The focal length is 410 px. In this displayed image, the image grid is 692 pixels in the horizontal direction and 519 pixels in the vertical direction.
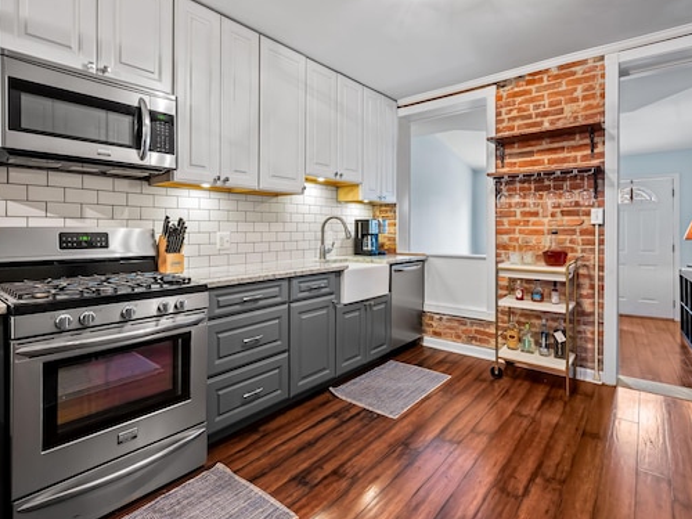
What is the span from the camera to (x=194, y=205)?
2.72m

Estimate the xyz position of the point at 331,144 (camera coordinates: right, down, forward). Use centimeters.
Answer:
(-13, -95, 341)

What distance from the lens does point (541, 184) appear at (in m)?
3.56

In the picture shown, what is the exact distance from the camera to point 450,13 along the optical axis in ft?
8.63

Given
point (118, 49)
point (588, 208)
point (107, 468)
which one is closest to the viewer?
point (107, 468)

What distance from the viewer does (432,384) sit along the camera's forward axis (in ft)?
10.5

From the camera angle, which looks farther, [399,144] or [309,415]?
[399,144]

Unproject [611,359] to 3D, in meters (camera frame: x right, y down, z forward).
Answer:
(2.01, 0.76, 3.28)

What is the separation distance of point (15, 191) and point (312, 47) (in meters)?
2.17

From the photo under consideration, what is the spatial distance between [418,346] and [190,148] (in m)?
2.87

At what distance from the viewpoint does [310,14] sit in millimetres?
2607

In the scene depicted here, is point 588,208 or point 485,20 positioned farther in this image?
point 588,208

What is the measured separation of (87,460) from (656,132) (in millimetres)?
6676

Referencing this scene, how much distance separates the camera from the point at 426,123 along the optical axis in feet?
15.3

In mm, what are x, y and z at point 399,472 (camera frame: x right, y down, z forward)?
(256, 1051, 2036)

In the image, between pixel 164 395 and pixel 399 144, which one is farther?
pixel 399 144

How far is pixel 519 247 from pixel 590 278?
22.6 inches

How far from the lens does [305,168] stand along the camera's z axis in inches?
124

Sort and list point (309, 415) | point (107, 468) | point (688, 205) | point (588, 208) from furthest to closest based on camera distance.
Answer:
point (688, 205), point (588, 208), point (309, 415), point (107, 468)

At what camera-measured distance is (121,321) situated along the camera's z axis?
5.44ft

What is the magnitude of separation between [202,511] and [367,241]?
2.79 metres

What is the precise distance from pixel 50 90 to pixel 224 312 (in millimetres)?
1325

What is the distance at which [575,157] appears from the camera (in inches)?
134
